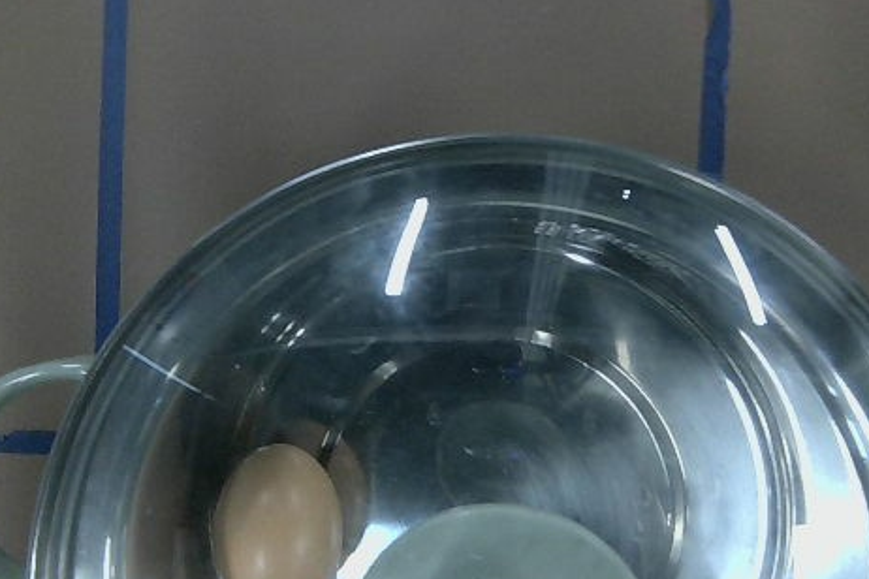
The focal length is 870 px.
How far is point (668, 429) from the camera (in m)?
0.309
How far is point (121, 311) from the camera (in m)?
0.362
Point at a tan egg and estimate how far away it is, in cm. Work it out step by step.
Location: (275, 525)
Endpoints: (222, 491), (336, 570)
Size in the image = √((336 - 222)² + (570 - 491)²) = 139 px
Actual size ≈ 4.5 cm
Depth = focal length · actual size / size in the image = 870 · 4.5 / 139 = 28.2 cm
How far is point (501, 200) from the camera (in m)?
0.228
